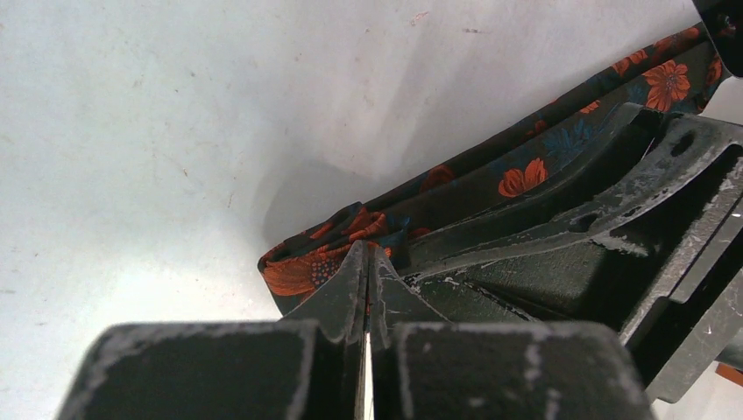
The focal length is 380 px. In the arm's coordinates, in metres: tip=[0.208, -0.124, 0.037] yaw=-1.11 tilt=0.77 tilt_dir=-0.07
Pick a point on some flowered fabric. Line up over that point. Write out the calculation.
Flowered fabric: at (667, 79)
Where the gripper would land: (338, 233)
Error right in the image ≈ 0.226 m
Error up in the image ≈ 0.078 m
Image right, in the arm's axes = (cos(yaw), sin(yaw)) = (cos(-1.11), sin(-1.11)) = (0.445, -0.896)
Image up, in the arm's axes = (-sin(yaw), cos(yaw)) = (0.896, 0.445)
Move = error right · image right + error up · image up = 0.226 · (0.445, -0.896) + 0.078 · (0.896, 0.445) = (0.170, -0.168) m
New position = tip + move = (0.208, -0.124) + (0.170, -0.168) = (0.378, -0.292) m
Length of the move = √(0.170² + (-0.168)²) = 0.239 m
Lined up to begin with (within 0.02 m)? 0.239 ≥ 0.02, so no
